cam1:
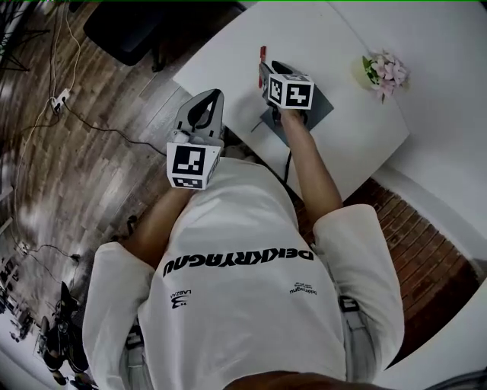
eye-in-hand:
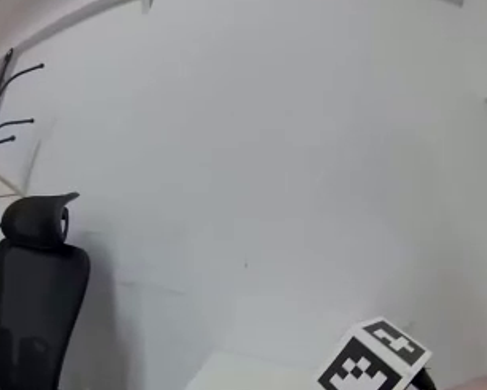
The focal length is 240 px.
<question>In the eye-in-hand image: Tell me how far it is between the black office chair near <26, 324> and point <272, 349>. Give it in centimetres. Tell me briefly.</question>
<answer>Around 72.8 centimeters.</answer>
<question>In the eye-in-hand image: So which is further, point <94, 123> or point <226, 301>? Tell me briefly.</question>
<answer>Point <94, 123>, it's more distant.</answer>
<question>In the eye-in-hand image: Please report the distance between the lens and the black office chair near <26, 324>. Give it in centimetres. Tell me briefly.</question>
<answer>Around 46.5 centimeters.</answer>
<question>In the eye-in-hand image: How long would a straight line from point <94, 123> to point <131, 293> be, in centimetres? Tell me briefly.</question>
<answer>70.9 centimeters</answer>
